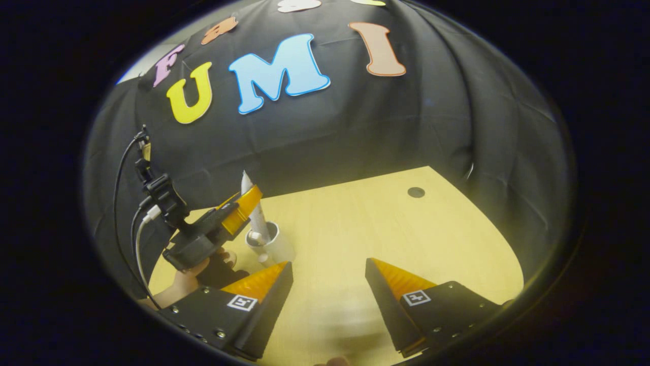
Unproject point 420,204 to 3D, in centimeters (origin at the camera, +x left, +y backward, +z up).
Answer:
(-26.7, -40.4, -5.4)

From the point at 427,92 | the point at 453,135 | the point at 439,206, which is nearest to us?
the point at 439,206

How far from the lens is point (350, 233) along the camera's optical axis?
374 millimetres

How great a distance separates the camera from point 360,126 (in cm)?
50.9

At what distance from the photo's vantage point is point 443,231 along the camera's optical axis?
0.30m

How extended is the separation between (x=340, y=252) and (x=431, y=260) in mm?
198

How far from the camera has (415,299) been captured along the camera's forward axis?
0.06 meters

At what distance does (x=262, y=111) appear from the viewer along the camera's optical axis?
1.615 ft

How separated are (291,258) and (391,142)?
1.722ft

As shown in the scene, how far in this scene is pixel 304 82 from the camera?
17.00 inches

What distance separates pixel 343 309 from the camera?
207mm

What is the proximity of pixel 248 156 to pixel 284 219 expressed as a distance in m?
0.33

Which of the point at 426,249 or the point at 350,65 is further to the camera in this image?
the point at 350,65

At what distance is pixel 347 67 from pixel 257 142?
0.44 meters

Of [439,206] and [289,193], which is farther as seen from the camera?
[289,193]

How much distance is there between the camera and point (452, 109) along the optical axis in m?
0.43

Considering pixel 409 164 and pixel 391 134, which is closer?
pixel 391 134

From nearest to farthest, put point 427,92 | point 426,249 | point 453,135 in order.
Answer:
point 426,249 < point 427,92 < point 453,135

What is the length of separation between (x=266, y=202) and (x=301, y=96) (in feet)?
1.46

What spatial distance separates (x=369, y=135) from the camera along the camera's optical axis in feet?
1.73

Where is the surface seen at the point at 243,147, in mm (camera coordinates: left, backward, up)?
(322, -563, 175)

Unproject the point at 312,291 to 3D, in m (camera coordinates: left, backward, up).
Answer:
(0.026, -0.252, -0.226)

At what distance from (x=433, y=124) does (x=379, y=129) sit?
0.23 meters
